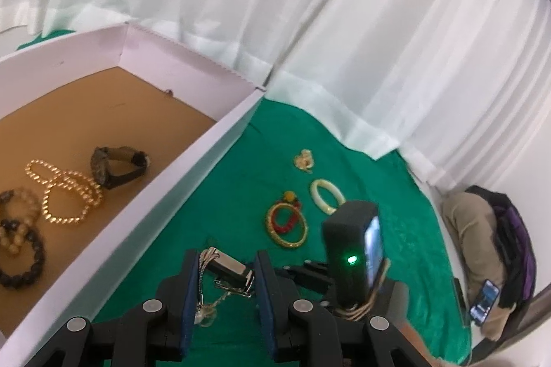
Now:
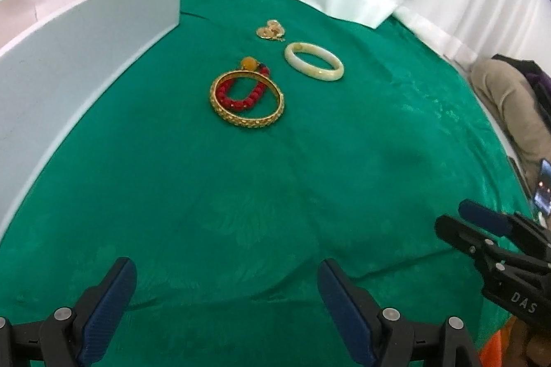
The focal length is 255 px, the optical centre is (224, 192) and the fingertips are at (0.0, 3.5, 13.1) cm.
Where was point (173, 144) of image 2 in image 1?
[244, 251]
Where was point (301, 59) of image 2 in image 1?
[320, 196]
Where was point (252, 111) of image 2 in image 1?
[288, 235]
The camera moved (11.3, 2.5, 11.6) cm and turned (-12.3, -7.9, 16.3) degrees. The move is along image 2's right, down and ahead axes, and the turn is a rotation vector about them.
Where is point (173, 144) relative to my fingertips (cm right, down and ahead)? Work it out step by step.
In image 1: (244, 251)
Lens distortion: small
With the camera's turn undone = (244, 251) rotated by (12.3, 7.9, -16.3) degrees = (287, 184)
Disparity in x = 287 − 173 = 114 px
Pixels from centre = 287 − 224 = 63 px
Depth = (focal length × move right − pixels from centre × move ahead) ÷ disparity = (255 × 11.3 − 63 × 11.6) ÷ 114 = (2881.5 − 730.8) ÷ 114 = 2150.7 ÷ 114 = 18.9 cm
Right of the camera = (x − centre x) × depth ÷ focal length = (173 − 224) × 18.9 ÷ 255 = -3.8 cm
Down from the camera = (y − centre y) × depth ÷ focal length = (144 − 192) × 18.9 ÷ 255 = -3.6 cm
Offset = (right, down, depth) − fingertips = (-3.8, -3.6, 18.9) − (0.0, 3.5, 13.1) = (-3.8, -7.1, 5.8) cm
If I closed now, would that point be between the fingertips? no
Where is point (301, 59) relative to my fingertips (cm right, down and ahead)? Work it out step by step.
In image 1: (320, 196)
Lens distortion: noticeable, but triangulation still works here
With the camera's turn undone = (320, 196) rotated by (12.3, 7.9, -16.3) degrees = (355, 104)
Disparity in x = 355 − 301 = 54 px
Pixels from centre = 355 − 224 = 131 px
Depth = (focal length × move right − pixels from centre × move ahead) ÷ disparity = (255 × 11.3 − 131 × 11.6) ÷ 54 = (2881.5 − 1519.6) ÷ 54 = 1361.9 ÷ 54 = 25.2 cm
Right of the camera ≈ 8.8 cm
Down from the camera ≈ -15.1 cm
Offset = (right, down, depth) − fingertips = (8.8, -15.1, 25.2) − (0.0, 3.5, 13.1) = (8.8, -18.6, 12.1) cm
If I closed now, would that point be between the fingertips? no
